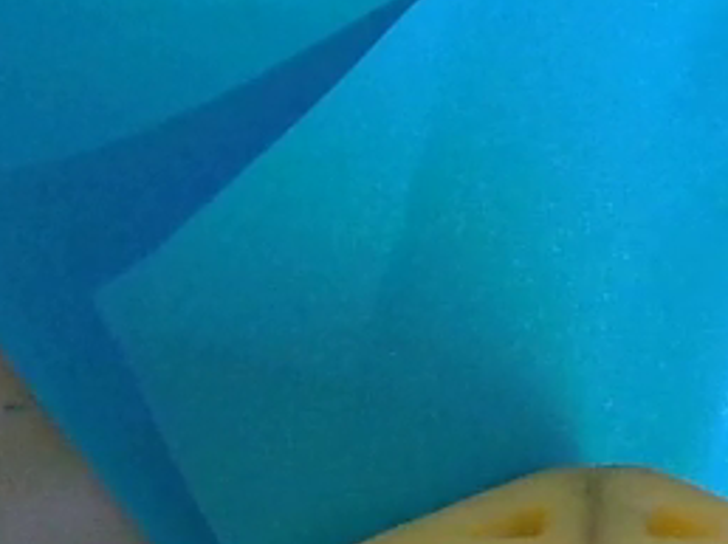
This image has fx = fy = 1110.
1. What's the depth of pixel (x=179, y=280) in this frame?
About 7.2 centimetres.
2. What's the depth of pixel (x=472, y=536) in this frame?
About 8.1 centimetres.
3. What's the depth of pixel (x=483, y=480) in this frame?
About 8.9 centimetres.
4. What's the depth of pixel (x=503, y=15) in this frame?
About 7.8 centimetres.
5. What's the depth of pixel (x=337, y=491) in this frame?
About 8.2 centimetres.
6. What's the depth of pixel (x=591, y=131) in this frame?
About 8.4 centimetres.
